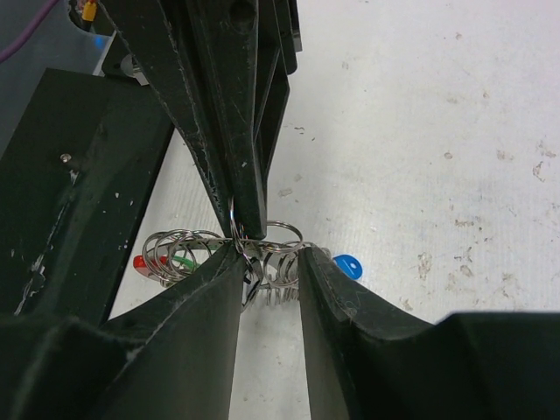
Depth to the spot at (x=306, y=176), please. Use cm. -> approx. 32.0 centimeters
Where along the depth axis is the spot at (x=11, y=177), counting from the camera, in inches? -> approx. 12.5 inches
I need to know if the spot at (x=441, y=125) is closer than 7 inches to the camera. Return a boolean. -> false
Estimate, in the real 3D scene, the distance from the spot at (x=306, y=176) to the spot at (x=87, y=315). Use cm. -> approx. 20.1 centimeters
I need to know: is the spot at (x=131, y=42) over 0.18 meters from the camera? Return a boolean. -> false
